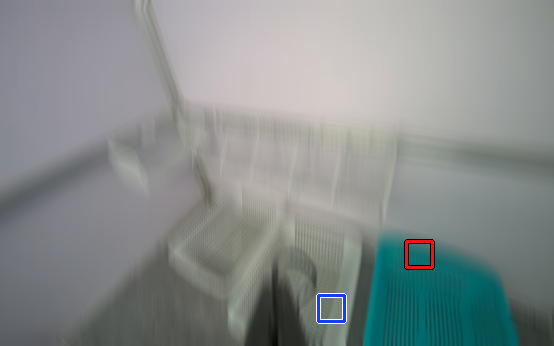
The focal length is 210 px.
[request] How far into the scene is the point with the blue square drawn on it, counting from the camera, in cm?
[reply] 58.1
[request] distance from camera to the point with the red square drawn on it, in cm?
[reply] 58.5
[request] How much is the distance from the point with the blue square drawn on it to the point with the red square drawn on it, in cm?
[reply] 27.8
